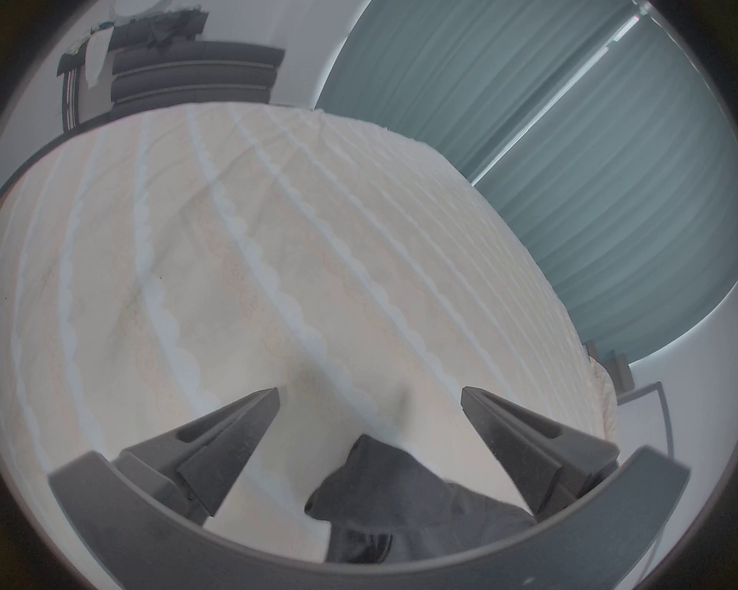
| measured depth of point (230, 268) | 12.6 centimetres. |
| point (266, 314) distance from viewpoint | 12.6 centimetres. |
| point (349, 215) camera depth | 22.1 centimetres. |
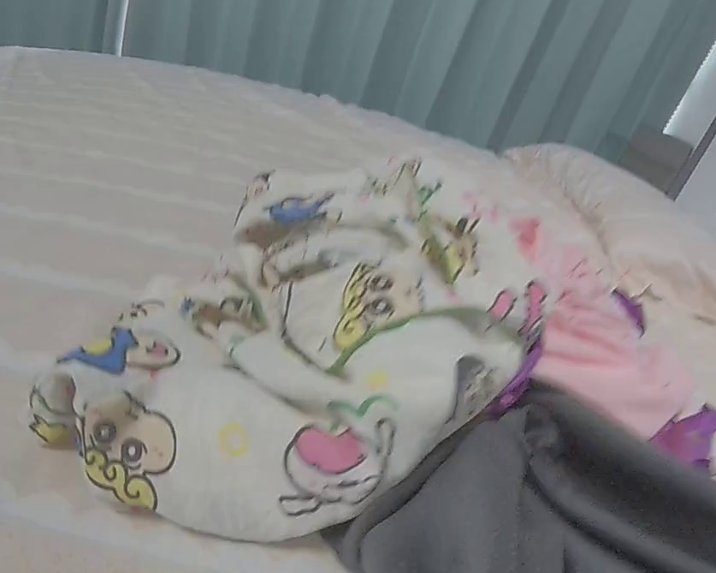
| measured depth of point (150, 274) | 31.5 centimetres. |
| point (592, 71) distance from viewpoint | 130.3 centimetres. |
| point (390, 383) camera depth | 17.3 centimetres. |
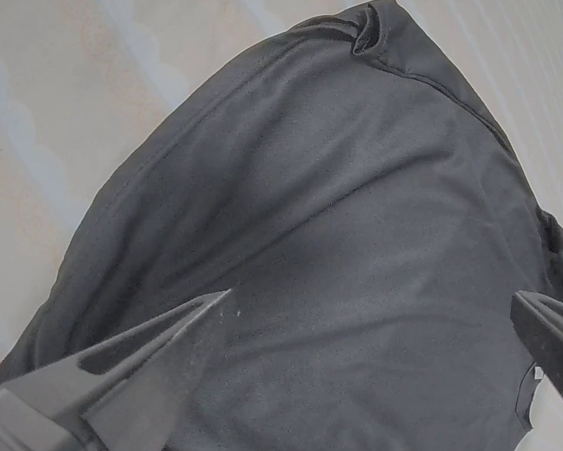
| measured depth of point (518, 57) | 31.0 centimetres. |
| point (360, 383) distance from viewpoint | 21.4 centimetres. |
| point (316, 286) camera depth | 19.6 centimetres. |
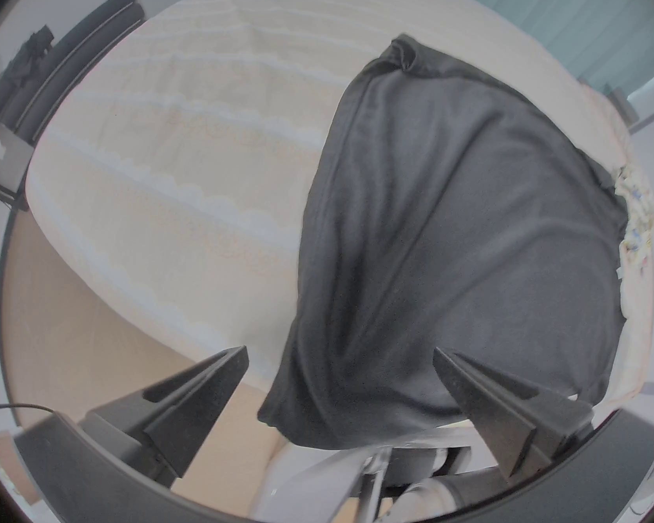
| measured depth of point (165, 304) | 11.7 centimetres. |
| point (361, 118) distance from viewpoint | 14.0 centimetres. |
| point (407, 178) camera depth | 13.4 centimetres. |
